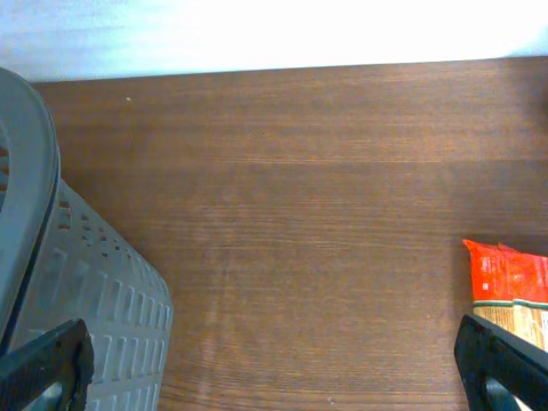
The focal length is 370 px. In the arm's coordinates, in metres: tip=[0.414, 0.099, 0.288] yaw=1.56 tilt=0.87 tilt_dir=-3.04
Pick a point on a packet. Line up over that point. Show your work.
Packet: at (522, 291)
Going straight down, the gripper lands at: (313, 360)
Gap right in the picture ≈ 0.196 m
Gap up in the picture ≈ 0.059 m
Picture right, in the arm's axes = (cos(yaw), sin(yaw)) = (cos(1.56), sin(1.56)) = (0.011, 1.000)
Picture up, in the arm's axes = (-sin(yaw), cos(yaw)) = (-1.000, 0.011)
Move = gap right · picture right + gap up · picture up = 0.196 · (0.011, 1.000) + 0.059 · (-1.000, 0.011) = (-0.057, 0.197) m
Goal = tip + move = (0.414, 0.099) + (-0.057, 0.197) = (0.357, 0.296) m
Distance to move = √((-0.057)² + 0.197²) = 0.205 m
Lined up already (within 0.02 m)? 0.205 ≥ 0.02, so no
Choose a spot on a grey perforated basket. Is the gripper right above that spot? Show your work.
Grey perforated basket: at (22, 263)
Going straight down, the gripper lands at: (313, 360)
Gap right in the picture ≈ -0.099 m
Gap up in the picture ≈ 0.029 m
Picture right, in the arm's axes = (cos(yaw), sin(yaw)) = (cos(1.56), sin(1.56)) = (0.011, 1.000)
Picture up, in the arm's axes = (-sin(yaw), cos(yaw)) = (-1.000, 0.011)
Move = gap right · picture right + gap up · picture up = -0.099 · (0.011, 1.000) + 0.029 · (-1.000, 0.011) = (-0.030, -0.099) m
Goal = tip + move = (0.414, 0.099) + (-0.030, -0.099) = (0.384, 0.000) m
Distance to move = √((-0.030)² + (-0.099)²) = 0.103 m
Lined up (within 0.02 m)? 0.103 ≥ 0.02, so no
